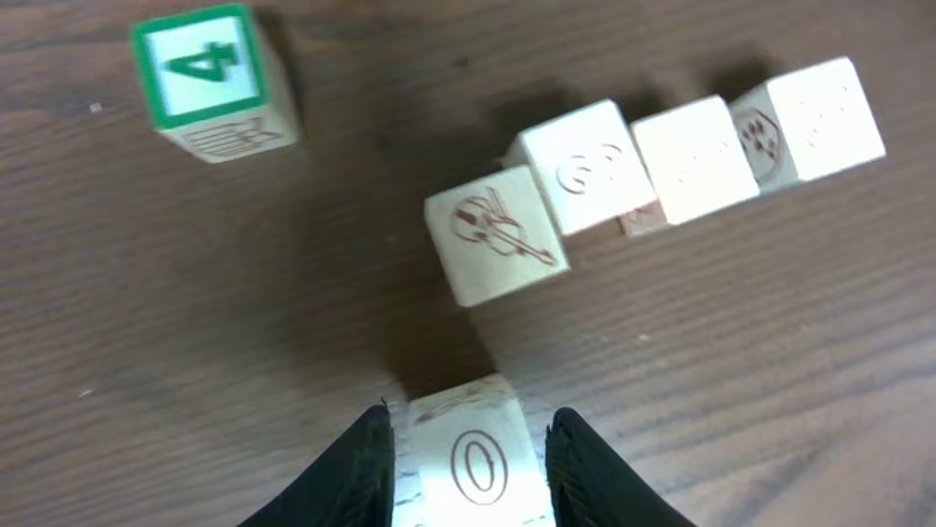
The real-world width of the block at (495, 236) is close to three centimetres.
